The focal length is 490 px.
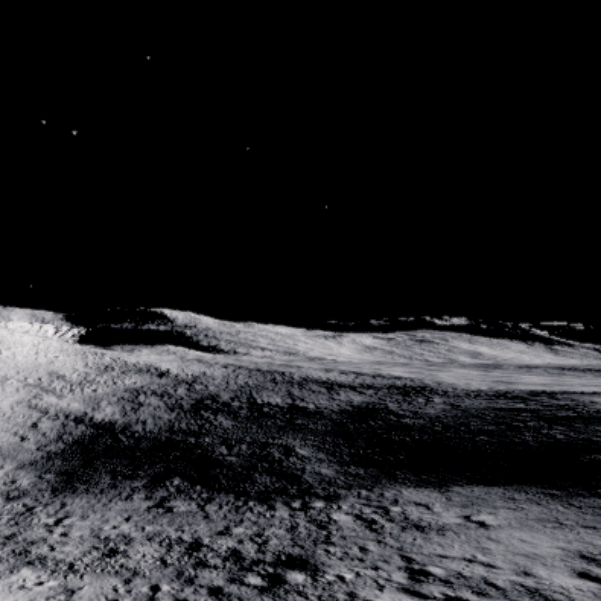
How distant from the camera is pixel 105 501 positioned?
1194 inches

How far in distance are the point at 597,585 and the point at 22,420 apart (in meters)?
54.9

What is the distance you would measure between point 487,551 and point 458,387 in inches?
2403

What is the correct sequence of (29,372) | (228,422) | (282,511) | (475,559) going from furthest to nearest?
(29,372) > (228,422) > (282,511) > (475,559)

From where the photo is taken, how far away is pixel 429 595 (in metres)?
12.8

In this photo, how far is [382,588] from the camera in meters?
13.6

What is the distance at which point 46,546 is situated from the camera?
2016cm

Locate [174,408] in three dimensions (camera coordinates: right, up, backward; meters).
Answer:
(-16.58, -14.41, -60.46)

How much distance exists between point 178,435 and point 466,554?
1499 inches

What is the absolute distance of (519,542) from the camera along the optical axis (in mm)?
17868

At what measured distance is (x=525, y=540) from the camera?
1802cm

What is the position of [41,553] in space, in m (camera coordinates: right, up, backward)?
(-11.43, -11.19, -18.95)

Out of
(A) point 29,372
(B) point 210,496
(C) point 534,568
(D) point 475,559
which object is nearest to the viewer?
(C) point 534,568

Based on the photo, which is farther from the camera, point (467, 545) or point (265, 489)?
point (265, 489)

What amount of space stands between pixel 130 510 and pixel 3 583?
1379cm

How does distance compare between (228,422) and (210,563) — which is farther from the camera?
(228,422)

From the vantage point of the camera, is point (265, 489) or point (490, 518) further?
point (265, 489)

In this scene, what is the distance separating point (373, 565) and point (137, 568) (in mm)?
8720

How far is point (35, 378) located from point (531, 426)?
63.0 meters

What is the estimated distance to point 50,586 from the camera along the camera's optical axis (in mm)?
14204

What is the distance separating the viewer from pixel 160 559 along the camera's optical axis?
17876 mm

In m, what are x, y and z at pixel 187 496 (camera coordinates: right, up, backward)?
(-7.64, -13.39, -30.58)

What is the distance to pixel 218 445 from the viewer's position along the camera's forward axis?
4526cm
